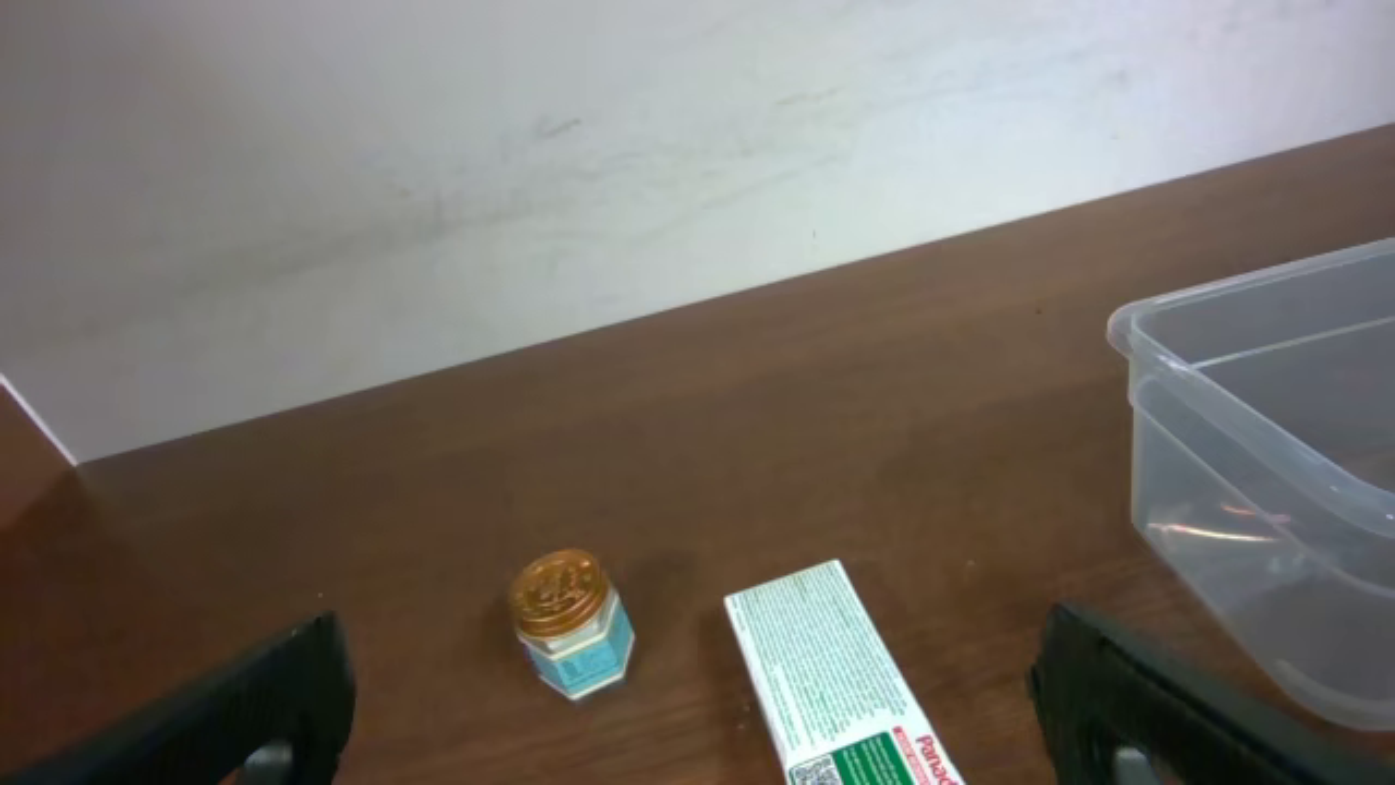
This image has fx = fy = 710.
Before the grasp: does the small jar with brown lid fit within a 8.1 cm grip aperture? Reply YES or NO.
YES
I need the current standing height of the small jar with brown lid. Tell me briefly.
I'd say 5.3 cm.
